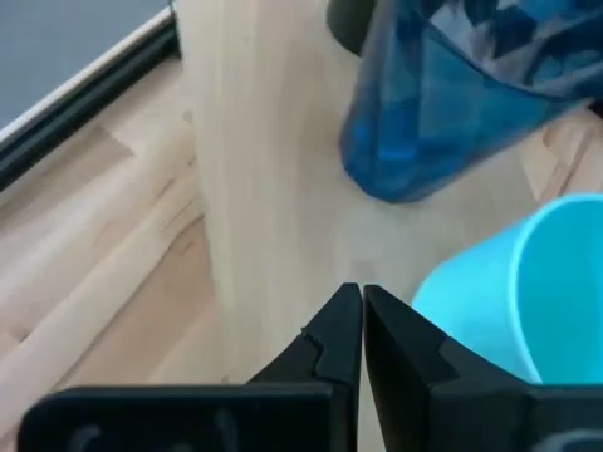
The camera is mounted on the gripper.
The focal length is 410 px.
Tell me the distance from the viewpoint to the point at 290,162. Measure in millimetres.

224 mm

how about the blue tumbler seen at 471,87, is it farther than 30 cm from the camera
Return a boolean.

false

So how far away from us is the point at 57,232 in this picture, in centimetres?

33.7 cm

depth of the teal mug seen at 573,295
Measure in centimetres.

16.5 cm

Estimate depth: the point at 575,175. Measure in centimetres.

45.0 cm

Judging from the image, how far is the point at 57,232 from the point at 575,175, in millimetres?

530 mm

